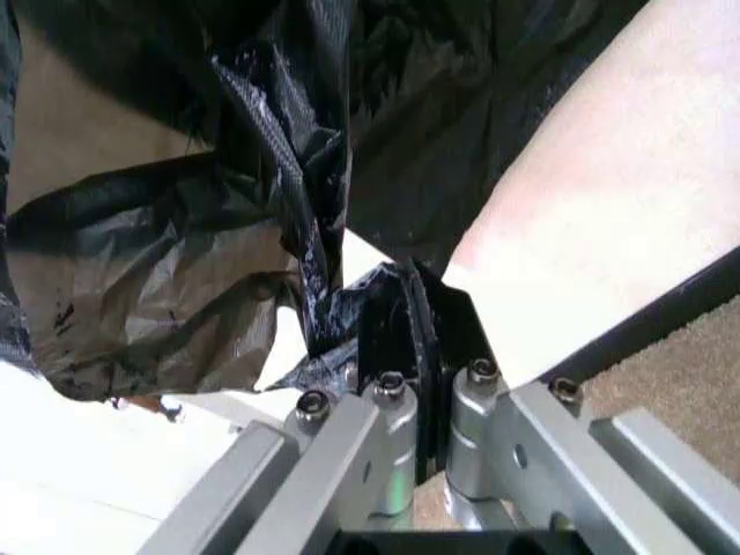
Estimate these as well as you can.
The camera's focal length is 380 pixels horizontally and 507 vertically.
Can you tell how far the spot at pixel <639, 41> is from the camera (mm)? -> The camera is 281 mm from the spot at pixel <639, 41>.
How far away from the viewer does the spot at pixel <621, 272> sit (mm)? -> I'd estimate 417 mm.
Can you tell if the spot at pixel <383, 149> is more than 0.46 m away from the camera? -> no
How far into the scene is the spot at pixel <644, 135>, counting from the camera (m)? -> 0.325 m, roughly.
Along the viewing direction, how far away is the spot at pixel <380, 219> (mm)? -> Depth: 342 mm.
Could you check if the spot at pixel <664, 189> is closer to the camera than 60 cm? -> yes
